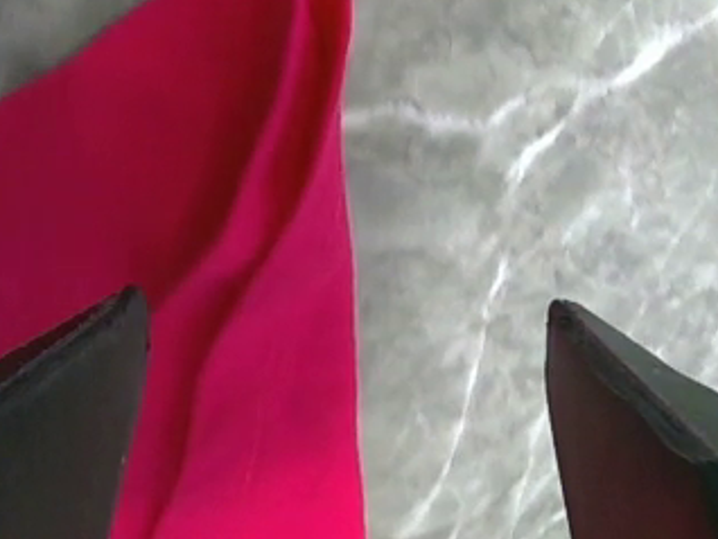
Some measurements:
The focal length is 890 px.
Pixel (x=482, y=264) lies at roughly 22.1 centimetres from the camera.
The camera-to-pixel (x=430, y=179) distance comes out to 20.1 centimetres.
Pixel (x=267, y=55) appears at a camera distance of 16.2 centimetres.
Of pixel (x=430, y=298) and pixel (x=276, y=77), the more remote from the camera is pixel (x=430, y=298).
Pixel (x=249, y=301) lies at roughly 18.0 centimetres from the camera.
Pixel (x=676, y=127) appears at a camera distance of 24.0 centimetres.
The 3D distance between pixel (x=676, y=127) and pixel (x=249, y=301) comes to 13.3 centimetres.
